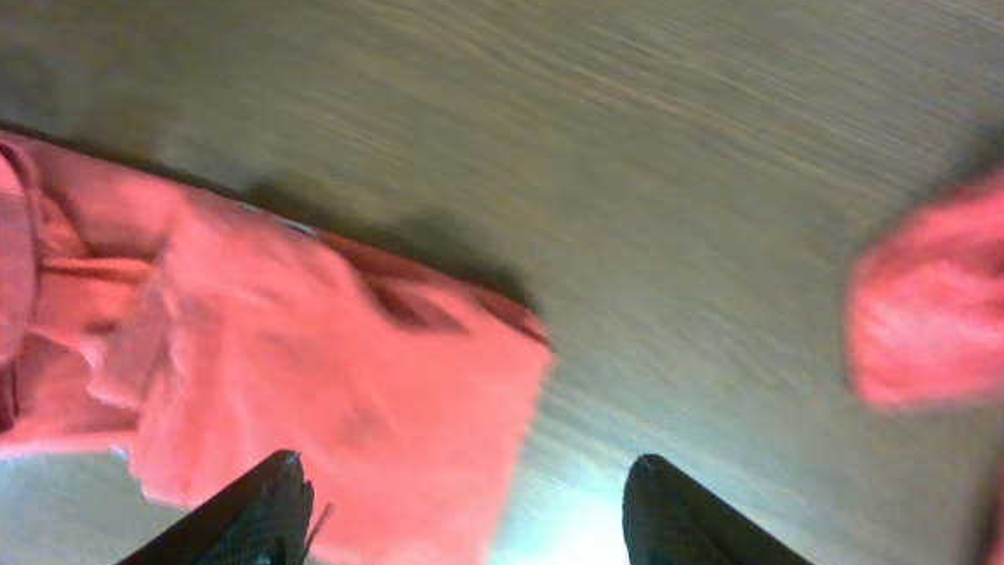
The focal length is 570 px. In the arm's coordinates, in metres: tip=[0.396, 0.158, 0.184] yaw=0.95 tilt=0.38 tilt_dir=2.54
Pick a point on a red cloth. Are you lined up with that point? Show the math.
Red cloth: at (174, 329)
Where the gripper would land: (468, 334)
Offset right in the image ≈ -0.136 m
Offset up in the image ≈ 0.001 m
Image right, in the arm's axes = (cos(yaw), sin(yaw)) = (cos(0.95), sin(0.95)) = (0.582, 0.813)
Image up, in the arm's axes = (-sin(yaw), cos(yaw)) = (-0.813, 0.582)
Move = offset right · image right + offset up · image up = -0.136 · (0.582, 0.813) + 0.001 · (-0.813, 0.582) = (-0.080, -0.110) m
Target = tip + move = (0.396, 0.158) + (-0.080, -0.110) = (0.316, 0.048) m
Length of the move = √((-0.080)² + (-0.110)²) = 0.136 m
Lined up (within 0.02 m)? 0.136 ≥ 0.02, so no
